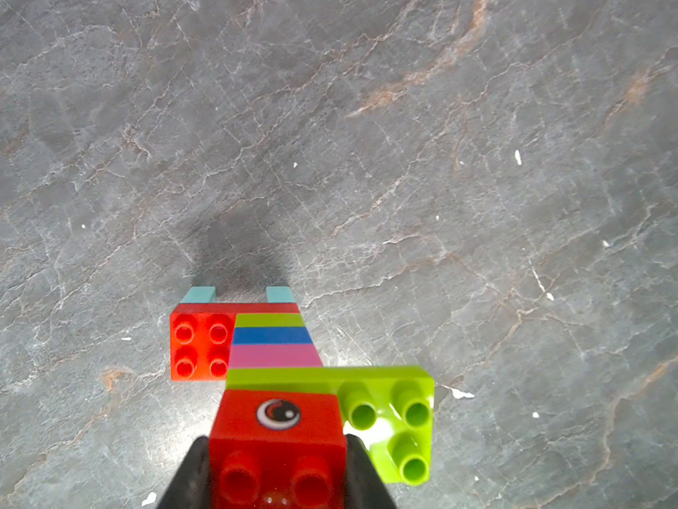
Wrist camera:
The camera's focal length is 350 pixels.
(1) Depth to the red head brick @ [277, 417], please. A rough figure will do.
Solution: approximately 9 centimetres
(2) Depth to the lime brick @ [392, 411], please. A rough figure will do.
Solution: approximately 12 centimetres
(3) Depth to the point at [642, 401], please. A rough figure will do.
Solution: approximately 29 centimetres
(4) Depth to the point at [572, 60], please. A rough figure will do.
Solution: approximately 25 centimetres
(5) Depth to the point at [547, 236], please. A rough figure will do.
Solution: approximately 26 centimetres
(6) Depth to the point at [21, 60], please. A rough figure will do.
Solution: approximately 17 centimetres
